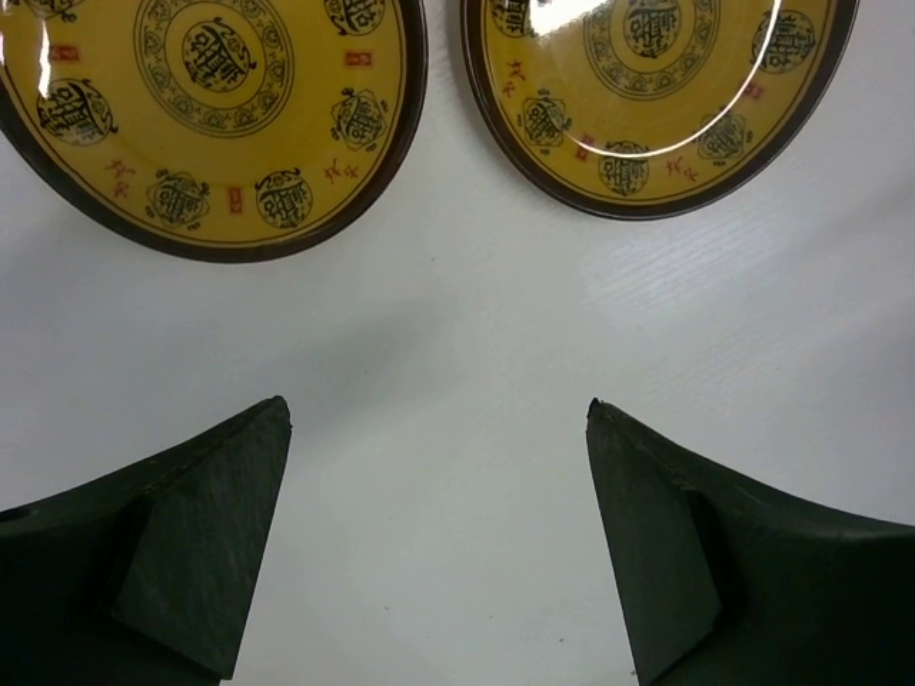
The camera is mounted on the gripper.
**Question:** Which way is the plate at (636, 107) from the gripper, left or right?
**Answer:** right

**Question:** How much reach is still needed along the approach axis to get level with the plate at (636, 107), in centimetres?
**Answer:** 13.7 cm

